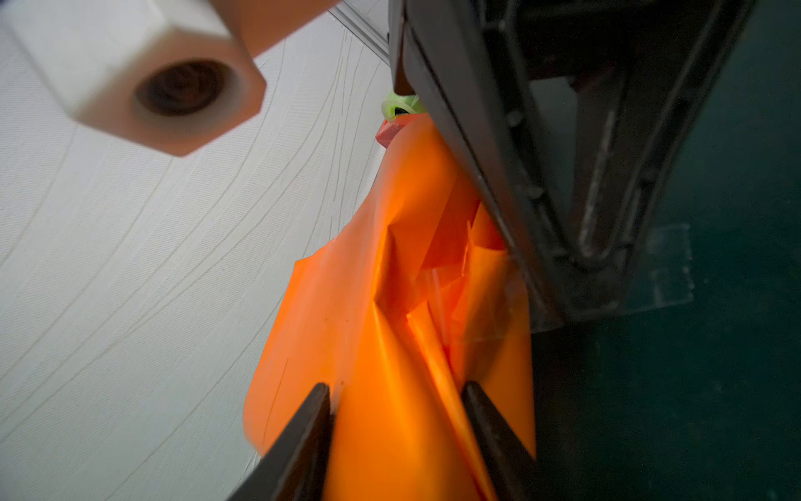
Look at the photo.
**Question:** How far is the white hexagonal block @ column 147, row 74 from my fingertips in metres?
**Answer:** Close to 0.100 m.

